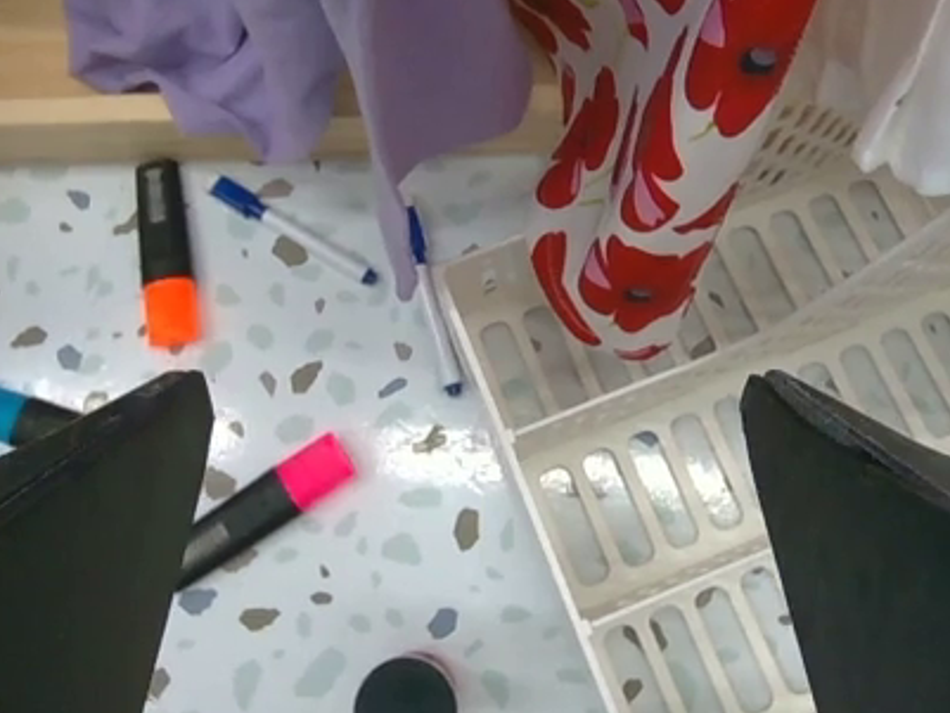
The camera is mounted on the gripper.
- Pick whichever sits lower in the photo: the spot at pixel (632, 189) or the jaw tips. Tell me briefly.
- In the photo, the jaw tips appear lower than the spot at pixel (632, 189).
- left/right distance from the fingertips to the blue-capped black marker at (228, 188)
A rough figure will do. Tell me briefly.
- Maybe 137 mm to the left.
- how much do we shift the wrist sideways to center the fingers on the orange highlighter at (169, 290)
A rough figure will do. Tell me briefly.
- Best guess: 163 mm to the left.
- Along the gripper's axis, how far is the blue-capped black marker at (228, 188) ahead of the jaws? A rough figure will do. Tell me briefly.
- 283 mm more.
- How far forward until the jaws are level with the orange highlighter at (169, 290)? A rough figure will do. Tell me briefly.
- About 227 mm.
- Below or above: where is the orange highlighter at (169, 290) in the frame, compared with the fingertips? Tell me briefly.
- In the frame, the orange highlighter at (169, 290) is above the fingertips.
